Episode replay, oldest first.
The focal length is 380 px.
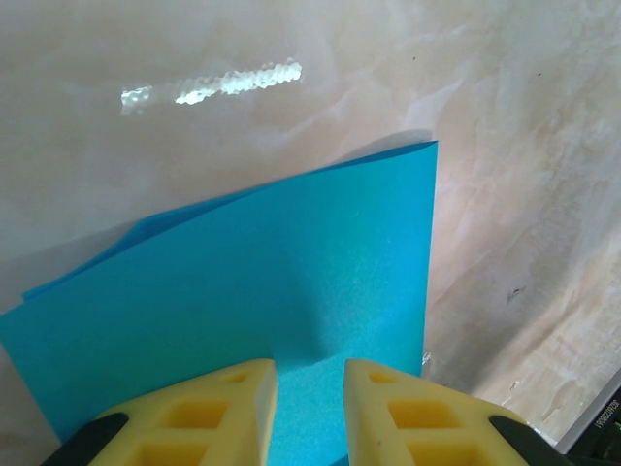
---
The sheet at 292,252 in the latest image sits 82 millimeters from the camera.
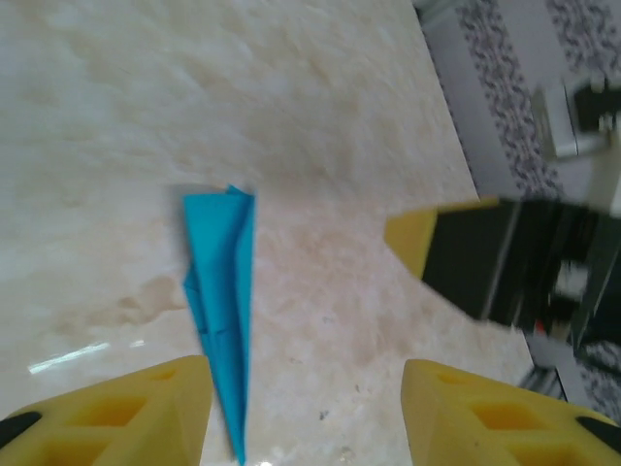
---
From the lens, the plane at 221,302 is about 278 millimeters away.
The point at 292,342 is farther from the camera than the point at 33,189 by 98 millimeters.
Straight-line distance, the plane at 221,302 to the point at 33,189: 137 millimeters.
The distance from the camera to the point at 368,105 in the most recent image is 495 millimeters.
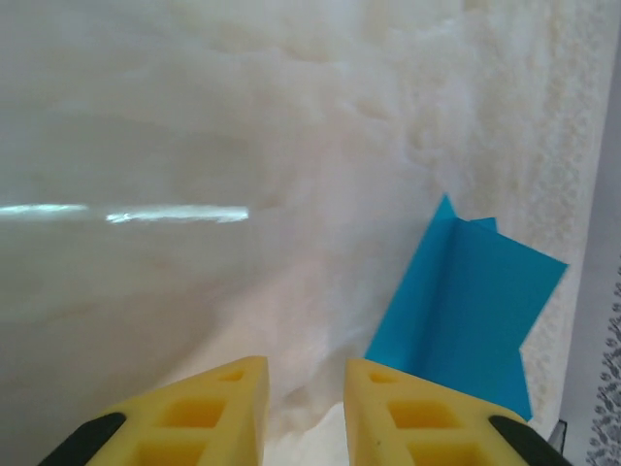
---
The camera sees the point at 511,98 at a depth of 248 millimeters.
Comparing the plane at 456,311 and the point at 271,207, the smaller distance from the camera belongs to the point at 271,207.
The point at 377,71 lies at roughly 139 millimeters from the camera.
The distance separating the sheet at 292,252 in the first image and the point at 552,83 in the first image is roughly 108 millimeters.
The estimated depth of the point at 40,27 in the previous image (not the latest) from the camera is 246 millimeters.
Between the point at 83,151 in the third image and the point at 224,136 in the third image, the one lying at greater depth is the point at 224,136 in the third image.
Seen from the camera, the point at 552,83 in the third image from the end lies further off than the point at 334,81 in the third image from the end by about 48 millimeters.
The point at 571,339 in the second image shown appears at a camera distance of 155 millimeters.
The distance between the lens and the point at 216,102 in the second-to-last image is 329 millimeters.
